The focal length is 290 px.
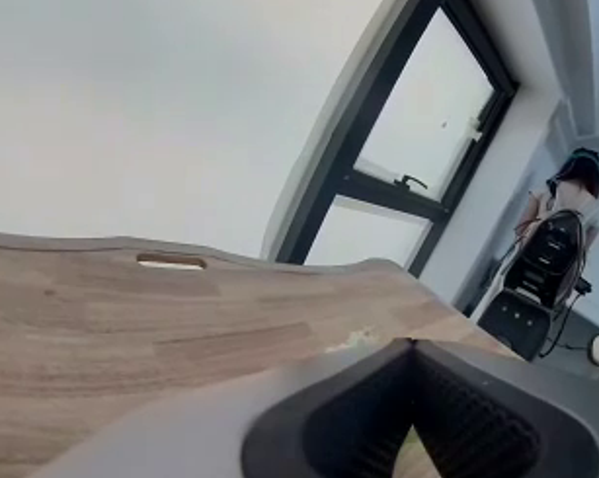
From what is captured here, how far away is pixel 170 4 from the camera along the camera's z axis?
1.853 feet

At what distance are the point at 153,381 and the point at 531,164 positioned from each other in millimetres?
1676

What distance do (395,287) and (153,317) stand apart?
0.583m

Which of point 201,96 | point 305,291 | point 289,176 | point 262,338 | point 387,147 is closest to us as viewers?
point 262,338

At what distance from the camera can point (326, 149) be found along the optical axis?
93.0cm

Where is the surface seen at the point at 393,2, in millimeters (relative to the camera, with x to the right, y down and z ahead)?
(255, -781, 757)

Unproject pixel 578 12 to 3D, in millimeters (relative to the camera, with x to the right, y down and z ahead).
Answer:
(1044, -918, 601)

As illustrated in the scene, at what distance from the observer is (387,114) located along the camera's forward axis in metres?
1.014

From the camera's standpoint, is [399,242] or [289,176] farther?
[399,242]

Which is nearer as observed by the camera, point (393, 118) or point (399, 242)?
point (393, 118)

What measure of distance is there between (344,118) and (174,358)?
79.3 cm

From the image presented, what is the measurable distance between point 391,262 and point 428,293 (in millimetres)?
174

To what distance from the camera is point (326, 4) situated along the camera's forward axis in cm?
69.9

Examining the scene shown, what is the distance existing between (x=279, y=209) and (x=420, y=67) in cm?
75.8

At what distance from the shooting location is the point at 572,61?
2.895 ft

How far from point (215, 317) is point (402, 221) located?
1.186 metres

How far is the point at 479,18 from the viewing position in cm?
82.5

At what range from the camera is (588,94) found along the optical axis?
1024mm

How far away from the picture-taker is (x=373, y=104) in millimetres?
856

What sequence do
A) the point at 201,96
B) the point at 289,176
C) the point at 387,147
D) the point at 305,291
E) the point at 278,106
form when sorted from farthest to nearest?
1. the point at 387,147
2. the point at 289,176
3. the point at 278,106
4. the point at 201,96
5. the point at 305,291

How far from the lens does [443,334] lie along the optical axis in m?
0.613

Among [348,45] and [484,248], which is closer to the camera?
[348,45]

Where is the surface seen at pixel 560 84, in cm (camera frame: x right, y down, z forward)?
(121.8, -74.8, 91.6)
